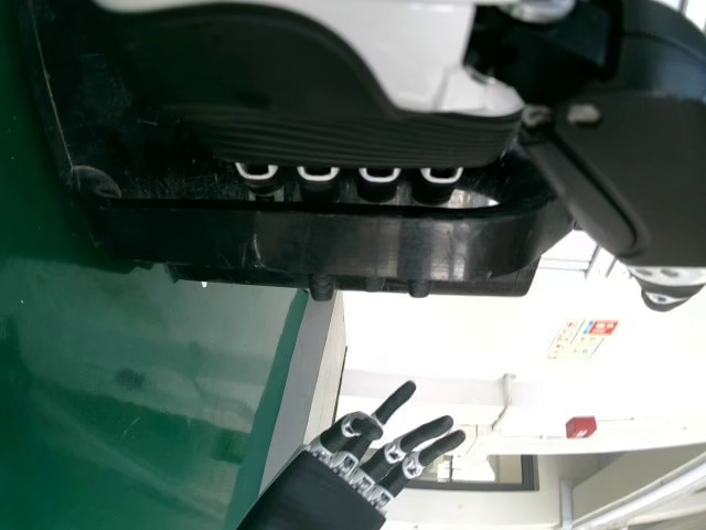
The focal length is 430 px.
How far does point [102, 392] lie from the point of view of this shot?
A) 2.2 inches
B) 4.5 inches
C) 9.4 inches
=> C
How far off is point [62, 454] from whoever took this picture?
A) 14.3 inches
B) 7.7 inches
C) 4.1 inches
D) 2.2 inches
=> B
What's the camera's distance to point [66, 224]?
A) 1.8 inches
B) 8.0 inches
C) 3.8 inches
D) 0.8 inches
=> B
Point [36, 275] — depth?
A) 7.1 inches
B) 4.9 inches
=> A
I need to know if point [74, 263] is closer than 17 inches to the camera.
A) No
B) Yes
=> B
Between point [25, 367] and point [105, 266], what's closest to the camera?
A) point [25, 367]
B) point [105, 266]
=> A
